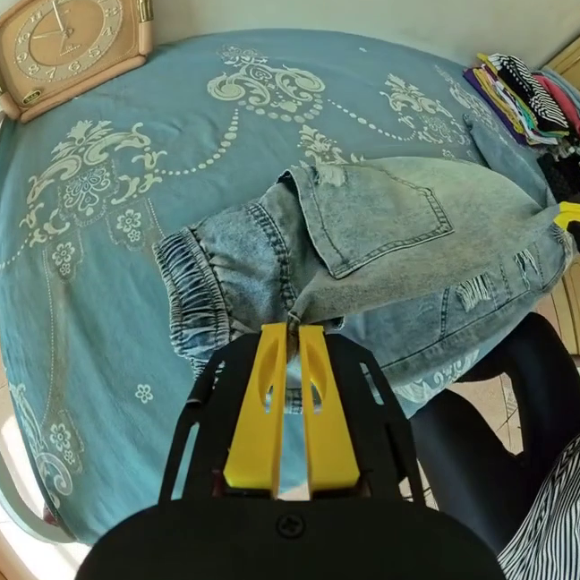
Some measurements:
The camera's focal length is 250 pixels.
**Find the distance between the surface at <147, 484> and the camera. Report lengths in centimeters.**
about 25.2 cm

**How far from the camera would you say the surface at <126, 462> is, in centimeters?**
about 25.6 cm

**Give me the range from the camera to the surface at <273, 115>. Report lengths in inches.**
about 18.4 in

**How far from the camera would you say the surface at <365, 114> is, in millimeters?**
about 525 mm

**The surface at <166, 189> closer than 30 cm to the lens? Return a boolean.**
false

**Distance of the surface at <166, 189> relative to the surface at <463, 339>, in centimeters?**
about 57.6 cm

